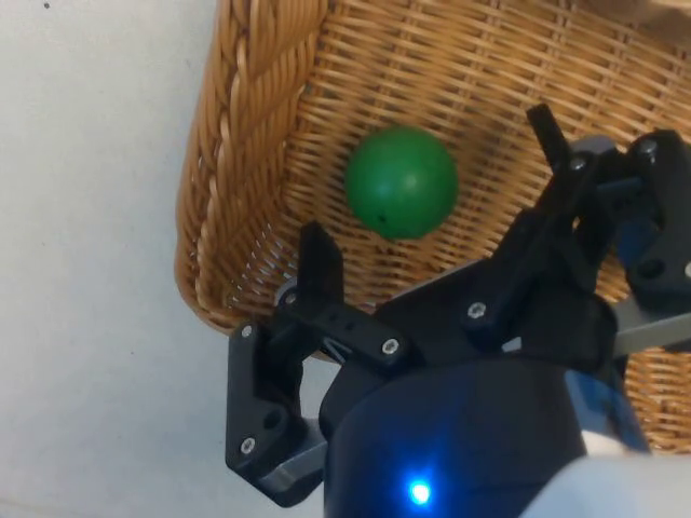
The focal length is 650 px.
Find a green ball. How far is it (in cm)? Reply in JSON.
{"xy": [403, 181], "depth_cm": 24.8}
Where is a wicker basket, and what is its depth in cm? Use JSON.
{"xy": [243, 163], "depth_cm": 24.3}
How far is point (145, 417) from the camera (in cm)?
40.5
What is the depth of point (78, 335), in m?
0.363
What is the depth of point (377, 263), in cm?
30.8
